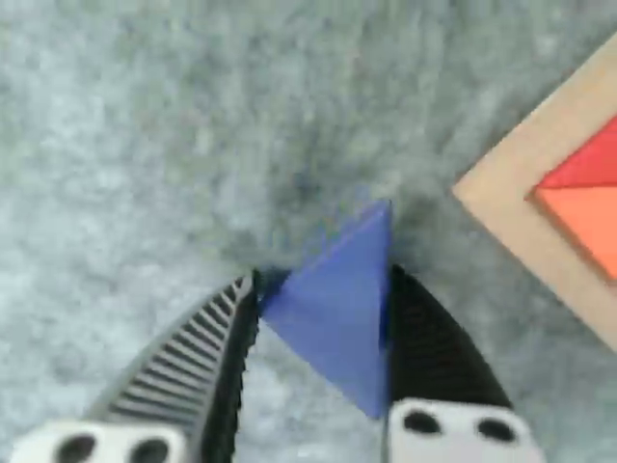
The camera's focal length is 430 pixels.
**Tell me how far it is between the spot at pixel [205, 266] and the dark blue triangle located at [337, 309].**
Approximately 1.4 in.

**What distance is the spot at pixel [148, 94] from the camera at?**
3.6 in from the camera.

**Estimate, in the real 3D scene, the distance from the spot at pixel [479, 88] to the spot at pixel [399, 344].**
That's roughly 2.3 in.

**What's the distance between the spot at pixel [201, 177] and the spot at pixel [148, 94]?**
I'd say 0.8 in.

